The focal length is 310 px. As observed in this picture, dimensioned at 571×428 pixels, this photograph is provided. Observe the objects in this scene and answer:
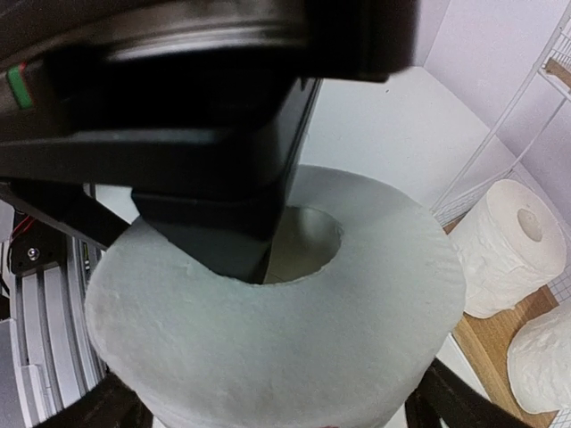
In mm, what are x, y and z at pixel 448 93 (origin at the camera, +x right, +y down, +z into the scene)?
(374, -270, 573)

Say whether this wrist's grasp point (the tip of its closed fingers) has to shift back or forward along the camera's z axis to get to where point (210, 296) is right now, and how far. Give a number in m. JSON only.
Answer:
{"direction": "back", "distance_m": 0.031}

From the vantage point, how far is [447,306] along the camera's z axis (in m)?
0.061

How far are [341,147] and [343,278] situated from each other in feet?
1.209

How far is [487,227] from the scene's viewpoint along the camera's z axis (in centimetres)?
22.3

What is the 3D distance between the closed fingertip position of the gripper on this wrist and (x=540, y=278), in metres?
0.247

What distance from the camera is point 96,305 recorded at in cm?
6.1

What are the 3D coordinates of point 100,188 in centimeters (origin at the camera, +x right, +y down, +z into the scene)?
(-21.8, -3.2, 33.0)

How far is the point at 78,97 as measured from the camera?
0.106ft

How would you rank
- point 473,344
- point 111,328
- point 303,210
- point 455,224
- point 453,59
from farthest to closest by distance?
point 453,59 > point 455,224 > point 473,344 > point 303,210 > point 111,328

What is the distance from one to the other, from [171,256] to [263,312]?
2.7 centimetres

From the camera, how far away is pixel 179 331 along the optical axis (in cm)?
5.6

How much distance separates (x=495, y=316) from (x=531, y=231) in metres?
0.111

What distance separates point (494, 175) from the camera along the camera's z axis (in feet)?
1.413

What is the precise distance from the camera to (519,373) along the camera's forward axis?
0.216 metres

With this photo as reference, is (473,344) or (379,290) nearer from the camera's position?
(379,290)

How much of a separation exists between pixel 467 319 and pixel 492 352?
1.99 inches

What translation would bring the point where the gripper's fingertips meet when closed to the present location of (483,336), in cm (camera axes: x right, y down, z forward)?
(21.7, 7.7, 16.6)

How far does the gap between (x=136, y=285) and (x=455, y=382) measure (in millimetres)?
82

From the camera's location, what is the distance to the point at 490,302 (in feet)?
0.789

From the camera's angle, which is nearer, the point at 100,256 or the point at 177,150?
the point at 177,150

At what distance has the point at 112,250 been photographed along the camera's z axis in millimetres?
72

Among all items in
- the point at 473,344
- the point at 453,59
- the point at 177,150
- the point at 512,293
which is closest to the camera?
the point at 177,150

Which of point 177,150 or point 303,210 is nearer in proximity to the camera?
point 177,150

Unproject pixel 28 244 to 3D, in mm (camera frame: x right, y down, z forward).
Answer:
(-270, 32, 252)

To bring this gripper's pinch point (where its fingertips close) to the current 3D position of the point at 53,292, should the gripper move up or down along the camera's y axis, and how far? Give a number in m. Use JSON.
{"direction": "down", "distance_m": 0.024}
